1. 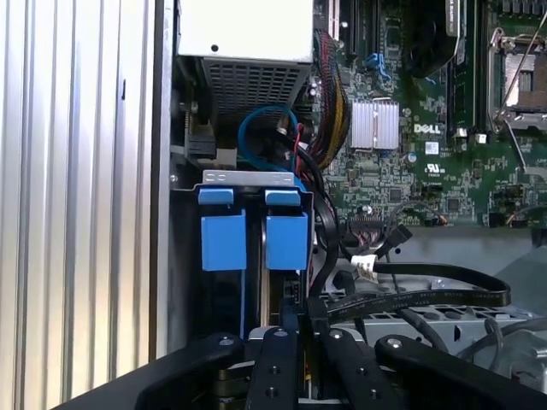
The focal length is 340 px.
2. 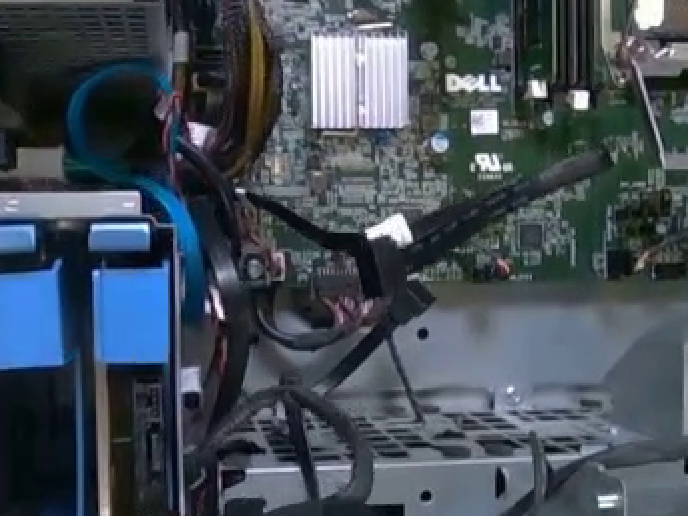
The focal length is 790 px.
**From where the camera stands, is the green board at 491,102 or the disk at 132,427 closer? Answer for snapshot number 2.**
The disk

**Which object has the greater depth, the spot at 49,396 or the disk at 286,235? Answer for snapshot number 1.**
The spot at 49,396

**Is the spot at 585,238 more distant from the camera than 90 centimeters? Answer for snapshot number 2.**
No

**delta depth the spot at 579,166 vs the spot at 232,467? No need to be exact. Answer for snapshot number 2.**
10 centimeters

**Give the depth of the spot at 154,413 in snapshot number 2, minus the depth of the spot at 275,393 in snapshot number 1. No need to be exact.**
14 centimeters

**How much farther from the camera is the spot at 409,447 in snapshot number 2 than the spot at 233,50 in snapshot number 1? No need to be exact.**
16 centimeters

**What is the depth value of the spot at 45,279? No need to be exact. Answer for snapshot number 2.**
21 centimeters

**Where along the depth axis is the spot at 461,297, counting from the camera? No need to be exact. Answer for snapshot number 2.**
39 centimeters

